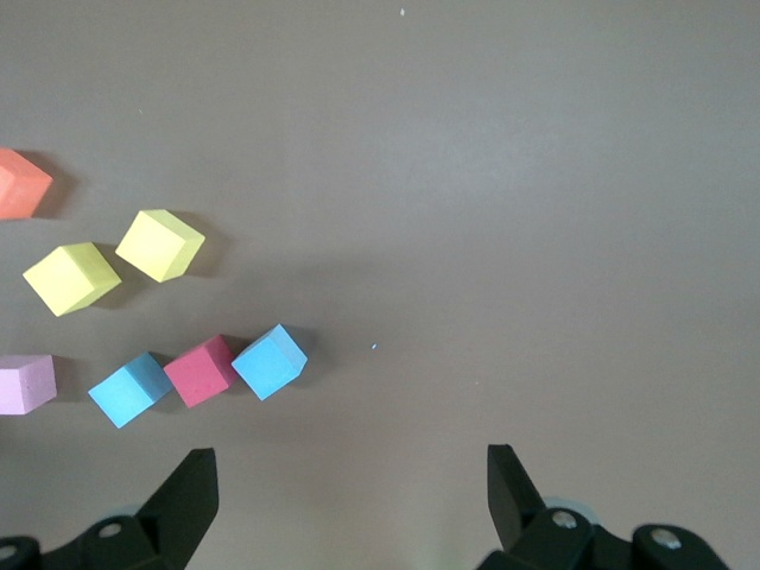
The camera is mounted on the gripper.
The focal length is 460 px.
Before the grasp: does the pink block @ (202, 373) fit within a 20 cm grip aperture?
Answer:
Yes.
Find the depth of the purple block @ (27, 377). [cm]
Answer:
I'd say 57 cm.
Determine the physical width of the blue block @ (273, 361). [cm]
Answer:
Something like 8 cm.
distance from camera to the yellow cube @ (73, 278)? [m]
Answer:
Close to 0.54 m.
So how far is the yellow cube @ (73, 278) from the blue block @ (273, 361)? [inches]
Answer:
They're about 10 in apart.
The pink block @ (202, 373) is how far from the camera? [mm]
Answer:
559 mm, roughly.
